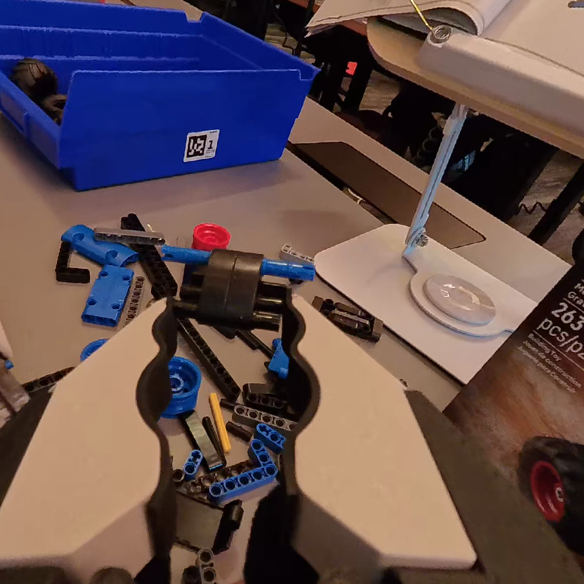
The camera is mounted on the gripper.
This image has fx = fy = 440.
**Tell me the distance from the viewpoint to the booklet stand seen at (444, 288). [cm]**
41.2 centimeters.

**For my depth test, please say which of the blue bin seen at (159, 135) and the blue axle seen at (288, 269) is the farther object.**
The blue bin.

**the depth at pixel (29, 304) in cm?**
27.4 centimeters.

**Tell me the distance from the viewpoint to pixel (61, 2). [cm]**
47.6 centimeters.

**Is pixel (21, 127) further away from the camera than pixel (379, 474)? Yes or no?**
Yes.

